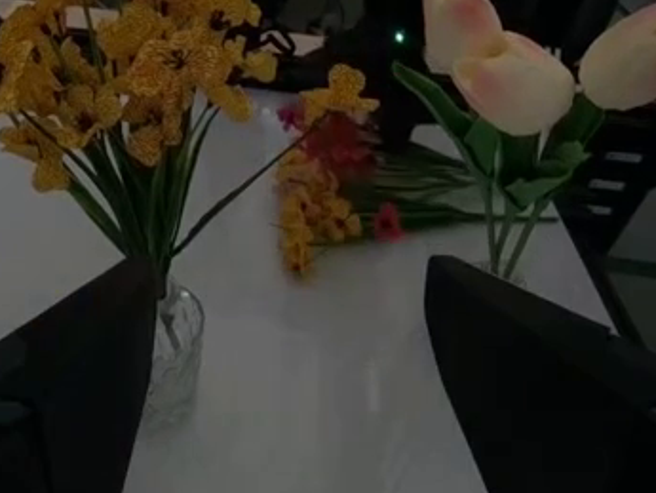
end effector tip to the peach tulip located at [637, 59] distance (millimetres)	185
